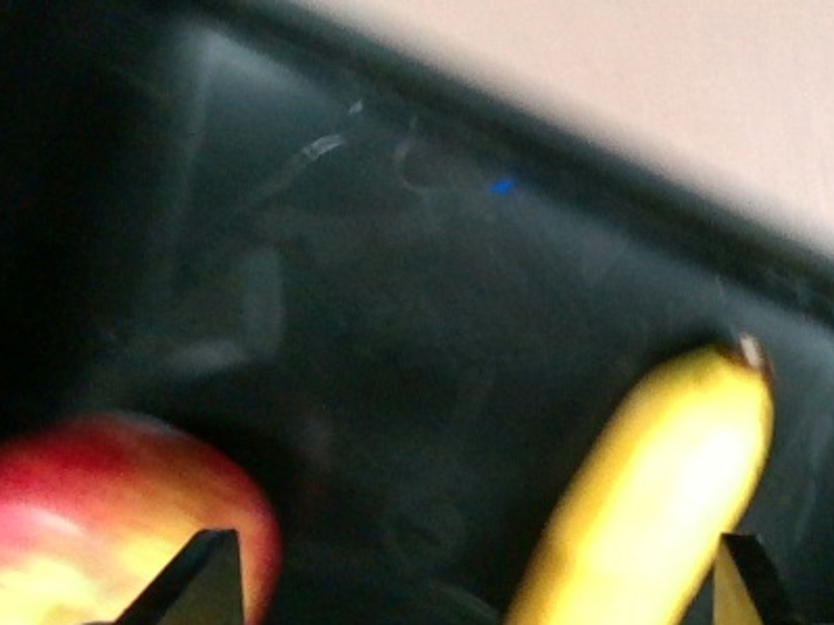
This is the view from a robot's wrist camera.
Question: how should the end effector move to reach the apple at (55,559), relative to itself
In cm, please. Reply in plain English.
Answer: The move that takes the tool tip to the apple at (55,559), in its own frame, is 9.1 cm to the left, 0.1 cm up and 0.7 cm forward.

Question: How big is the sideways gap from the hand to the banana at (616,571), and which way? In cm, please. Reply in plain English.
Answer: Compared with the fingertips, the banana at (616,571) sits off to the side by 3.2 cm to the right.

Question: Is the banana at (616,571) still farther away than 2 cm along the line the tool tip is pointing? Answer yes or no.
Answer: Yes.

